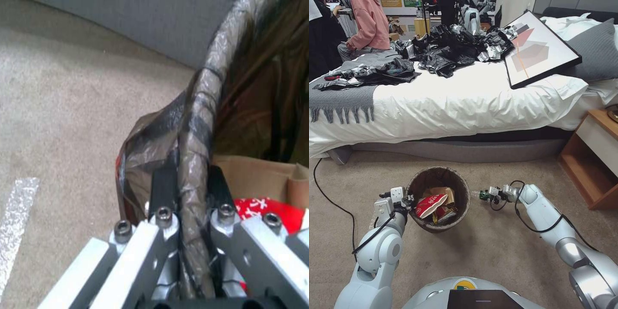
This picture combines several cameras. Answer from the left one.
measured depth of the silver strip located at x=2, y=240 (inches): 15.8
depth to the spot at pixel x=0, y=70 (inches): 21.6
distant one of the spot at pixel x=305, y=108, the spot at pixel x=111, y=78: spot at pixel x=111, y=78
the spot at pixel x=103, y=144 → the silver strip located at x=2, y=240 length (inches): 9.4
